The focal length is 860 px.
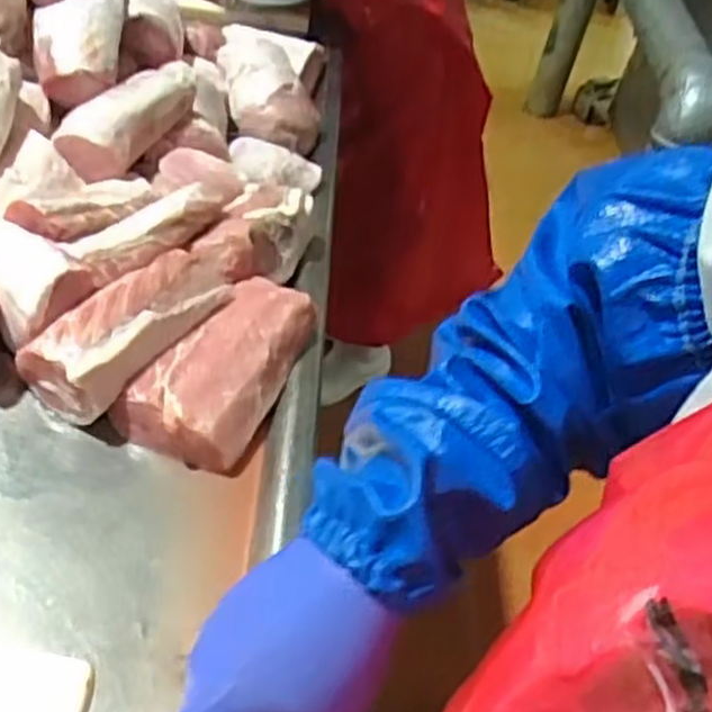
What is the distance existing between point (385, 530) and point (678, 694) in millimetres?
142

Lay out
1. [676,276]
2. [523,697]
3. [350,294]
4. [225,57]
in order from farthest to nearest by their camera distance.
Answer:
[350,294], [225,57], [676,276], [523,697]

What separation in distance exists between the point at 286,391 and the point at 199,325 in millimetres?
104

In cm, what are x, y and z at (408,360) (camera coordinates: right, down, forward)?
(11.2, 1.1, 201.5)

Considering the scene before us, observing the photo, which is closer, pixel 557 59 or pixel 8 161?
pixel 8 161

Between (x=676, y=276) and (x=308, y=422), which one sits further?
(x=308, y=422)

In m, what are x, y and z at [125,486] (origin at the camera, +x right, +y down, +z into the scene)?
(-0.196, 0.111, 0.708)

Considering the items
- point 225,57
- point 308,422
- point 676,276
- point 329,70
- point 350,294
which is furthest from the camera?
point 350,294

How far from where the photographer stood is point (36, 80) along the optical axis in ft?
3.252

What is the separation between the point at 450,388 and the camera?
15.91 inches

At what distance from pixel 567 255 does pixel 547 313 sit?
0.089 ft

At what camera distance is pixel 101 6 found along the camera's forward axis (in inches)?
39.93

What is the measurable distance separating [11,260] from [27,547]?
0.281 meters

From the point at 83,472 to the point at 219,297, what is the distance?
0.700ft

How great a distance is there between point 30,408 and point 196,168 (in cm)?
33.3

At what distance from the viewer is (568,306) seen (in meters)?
0.403

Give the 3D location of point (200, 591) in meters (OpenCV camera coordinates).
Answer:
(-0.120, 0.181, 0.650)

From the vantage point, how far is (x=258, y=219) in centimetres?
88.5

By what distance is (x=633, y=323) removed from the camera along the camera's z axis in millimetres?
391

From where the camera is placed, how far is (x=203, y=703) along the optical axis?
1.177ft

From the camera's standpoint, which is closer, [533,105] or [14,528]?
[14,528]

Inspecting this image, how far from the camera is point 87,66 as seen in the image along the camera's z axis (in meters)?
1.009

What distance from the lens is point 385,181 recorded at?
5.210 feet
